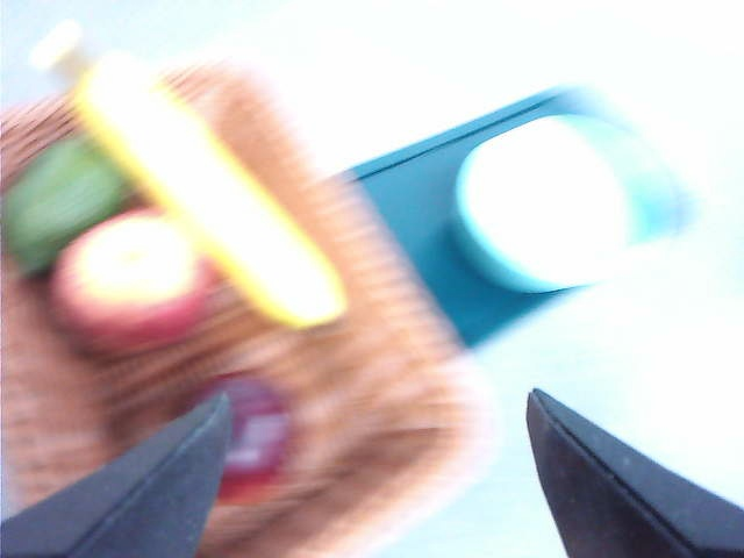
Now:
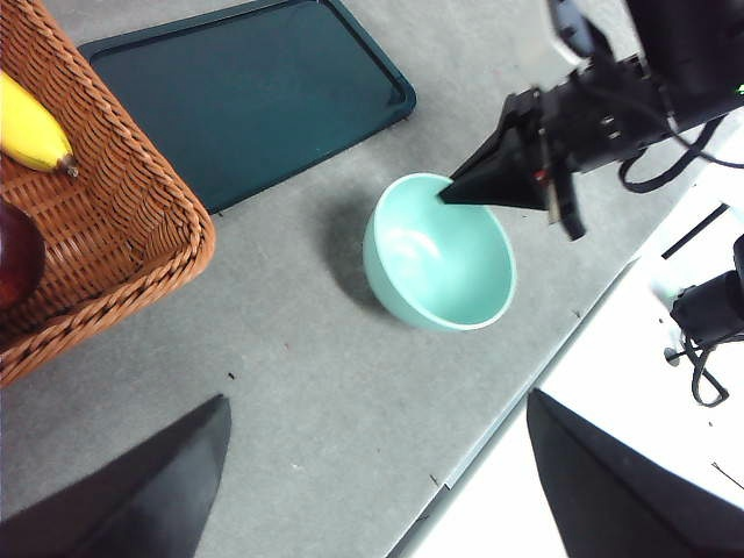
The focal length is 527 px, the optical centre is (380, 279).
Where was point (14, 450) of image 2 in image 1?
out of view
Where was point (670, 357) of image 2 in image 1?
out of view
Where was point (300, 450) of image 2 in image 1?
out of view
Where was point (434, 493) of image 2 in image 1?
out of view
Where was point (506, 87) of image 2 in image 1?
out of view
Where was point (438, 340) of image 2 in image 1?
hidden
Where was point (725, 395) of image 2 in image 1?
out of view
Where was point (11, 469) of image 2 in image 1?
out of view
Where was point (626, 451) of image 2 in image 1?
on the gripper
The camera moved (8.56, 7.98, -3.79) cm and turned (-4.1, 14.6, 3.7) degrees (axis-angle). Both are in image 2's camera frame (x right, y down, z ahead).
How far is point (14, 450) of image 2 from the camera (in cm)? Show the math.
In image 1: out of view, so can't triangulate
Depth ~ 28.8 cm
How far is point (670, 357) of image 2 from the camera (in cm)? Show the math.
In image 1: out of view, so can't triangulate
Depth ~ 51.9 cm
